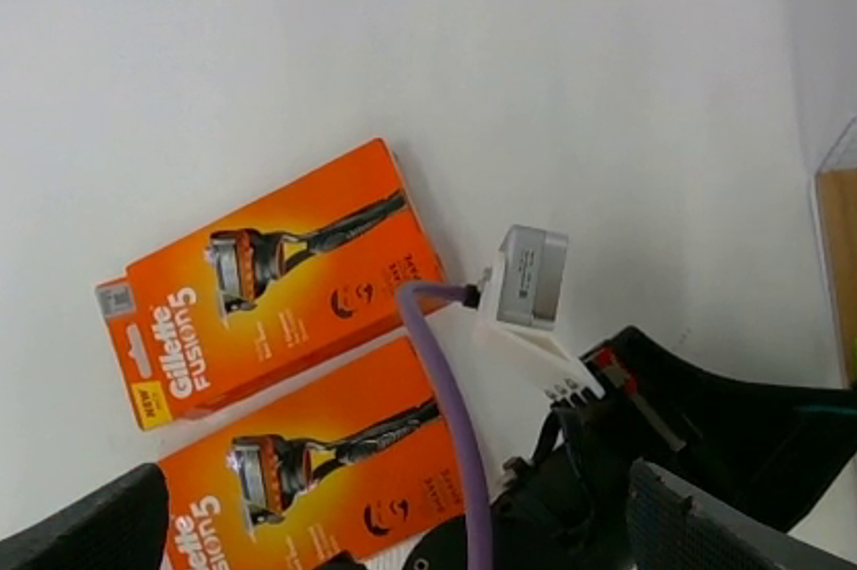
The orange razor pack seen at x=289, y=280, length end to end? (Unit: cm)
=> About 19.7 cm
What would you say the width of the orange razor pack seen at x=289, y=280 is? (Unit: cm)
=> About 10.2 cm
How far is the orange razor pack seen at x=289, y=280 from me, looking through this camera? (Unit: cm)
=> About 46.0 cm
